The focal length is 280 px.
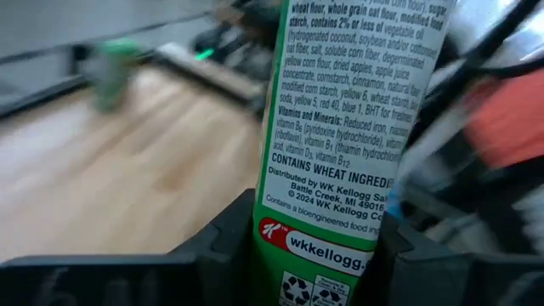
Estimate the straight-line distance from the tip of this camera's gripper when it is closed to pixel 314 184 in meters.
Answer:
0.04

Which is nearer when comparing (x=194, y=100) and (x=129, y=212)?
(x=129, y=212)

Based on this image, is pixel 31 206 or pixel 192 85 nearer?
pixel 31 206

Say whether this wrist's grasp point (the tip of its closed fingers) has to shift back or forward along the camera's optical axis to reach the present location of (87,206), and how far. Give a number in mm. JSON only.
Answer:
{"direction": "forward", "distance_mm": 260}

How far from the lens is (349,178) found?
64 millimetres

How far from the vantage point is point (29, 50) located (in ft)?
6.37

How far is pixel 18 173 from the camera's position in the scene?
36.3cm

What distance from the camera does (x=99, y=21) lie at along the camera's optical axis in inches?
106.35

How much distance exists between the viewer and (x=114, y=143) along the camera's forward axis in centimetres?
47.3

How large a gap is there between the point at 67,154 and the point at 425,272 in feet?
1.65

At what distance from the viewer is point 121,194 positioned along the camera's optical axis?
15.95 inches

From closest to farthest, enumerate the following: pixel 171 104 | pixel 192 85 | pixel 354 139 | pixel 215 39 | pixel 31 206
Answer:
pixel 354 139 < pixel 31 206 < pixel 171 104 < pixel 192 85 < pixel 215 39

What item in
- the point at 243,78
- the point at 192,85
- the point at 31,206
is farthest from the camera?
the point at 243,78

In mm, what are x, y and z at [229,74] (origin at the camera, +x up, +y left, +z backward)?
(248, 137, -844)

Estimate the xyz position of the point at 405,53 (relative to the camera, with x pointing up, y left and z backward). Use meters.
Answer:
(0.022, -0.029, -0.059)

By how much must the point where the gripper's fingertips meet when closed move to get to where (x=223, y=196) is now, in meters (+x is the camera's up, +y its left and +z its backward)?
(-0.054, 0.099, -0.374)

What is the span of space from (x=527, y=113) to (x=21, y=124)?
347.2cm

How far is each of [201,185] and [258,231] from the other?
1.400 feet

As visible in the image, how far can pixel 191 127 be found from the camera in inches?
23.37

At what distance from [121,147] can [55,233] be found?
7.03 inches

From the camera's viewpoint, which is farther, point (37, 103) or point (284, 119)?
point (37, 103)

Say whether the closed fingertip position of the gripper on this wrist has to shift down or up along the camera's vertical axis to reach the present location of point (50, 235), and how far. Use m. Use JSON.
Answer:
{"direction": "down", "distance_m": 0.076}

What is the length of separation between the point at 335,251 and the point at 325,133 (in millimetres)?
28

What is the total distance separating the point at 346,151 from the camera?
0.06 metres

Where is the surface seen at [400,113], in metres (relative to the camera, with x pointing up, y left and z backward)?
(0.009, -0.029, -0.062)

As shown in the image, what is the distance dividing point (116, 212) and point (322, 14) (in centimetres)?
40.8

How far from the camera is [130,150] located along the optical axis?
47.5 cm
